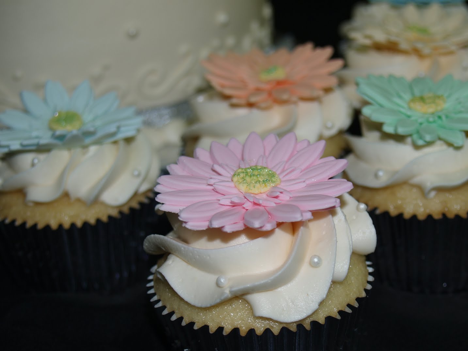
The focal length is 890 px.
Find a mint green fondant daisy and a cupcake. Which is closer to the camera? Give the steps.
Mint green fondant daisy: at (429, 107), depth ≈ 32.8 cm
Cupcake: at (271, 98), depth ≈ 36.7 cm
Compare the depths: 32.8 < 36.7
Closer: mint green fondant daisy
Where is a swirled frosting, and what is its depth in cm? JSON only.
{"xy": [266, 261], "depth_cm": 27.5}
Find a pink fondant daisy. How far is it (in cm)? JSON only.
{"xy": [252, 184], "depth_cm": 27.4}
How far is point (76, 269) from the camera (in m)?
0.35
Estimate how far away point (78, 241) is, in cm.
34.4
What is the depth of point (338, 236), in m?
0.28
